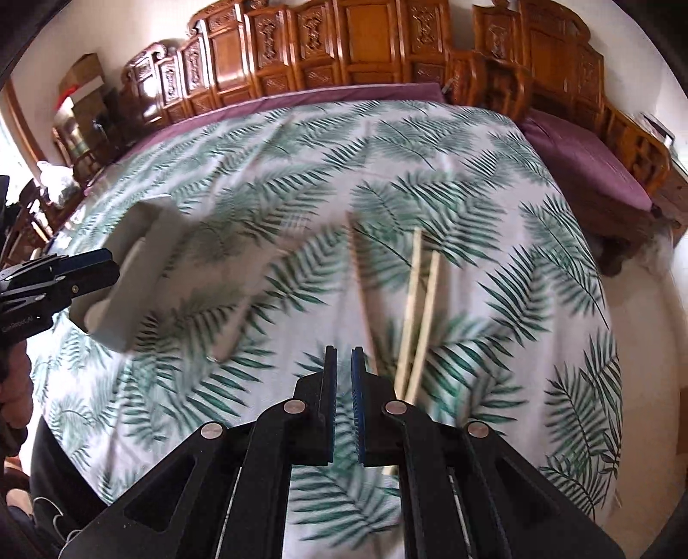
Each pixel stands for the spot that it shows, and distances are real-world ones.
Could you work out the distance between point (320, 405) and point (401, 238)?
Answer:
approximately 0.206m
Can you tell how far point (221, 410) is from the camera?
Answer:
approximately 0.186m
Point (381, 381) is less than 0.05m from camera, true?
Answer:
no
